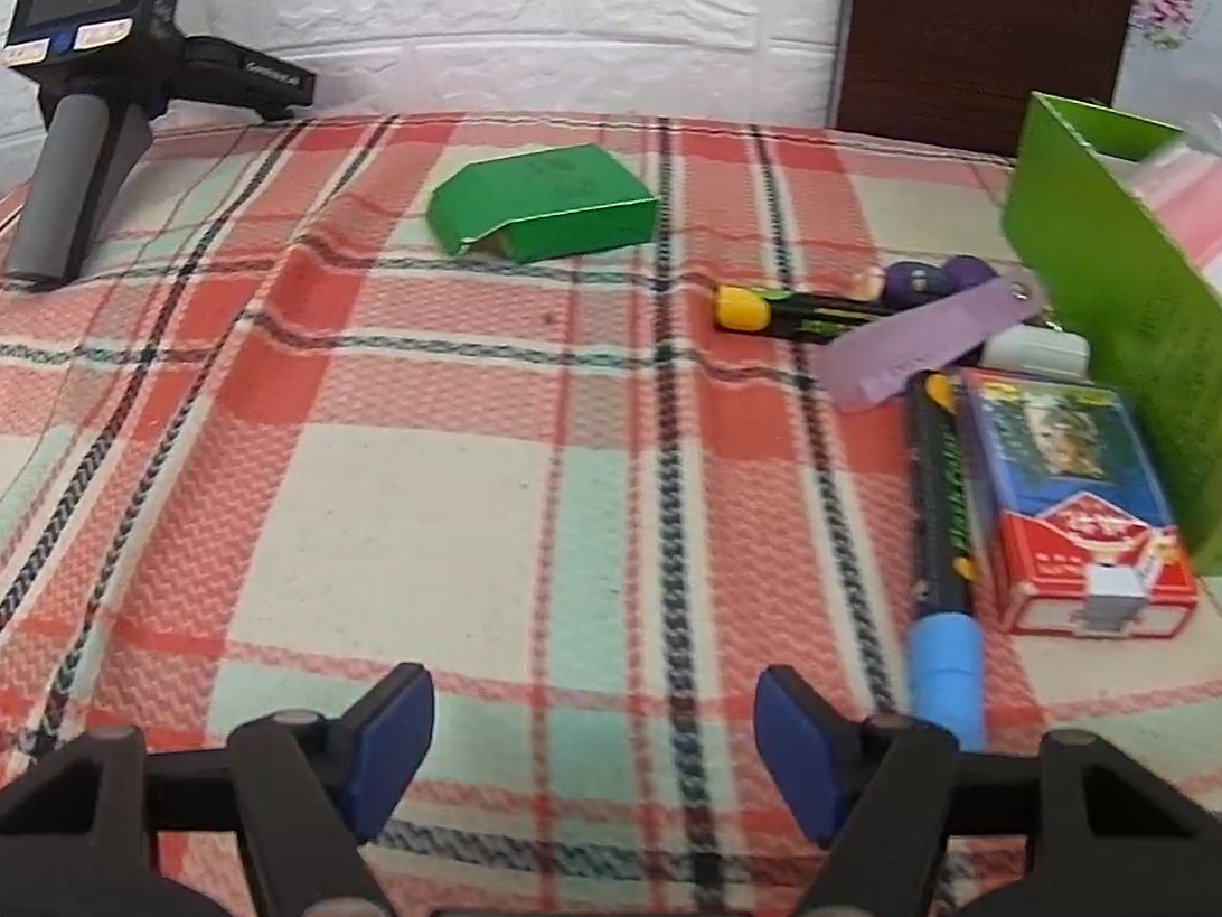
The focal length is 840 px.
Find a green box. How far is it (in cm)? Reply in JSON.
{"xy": [553, 202], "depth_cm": 30.3}
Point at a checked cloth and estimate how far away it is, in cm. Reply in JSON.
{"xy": [291, 449], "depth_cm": 23.5}
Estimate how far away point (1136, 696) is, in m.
0.178
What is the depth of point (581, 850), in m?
0.160
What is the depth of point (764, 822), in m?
0.164
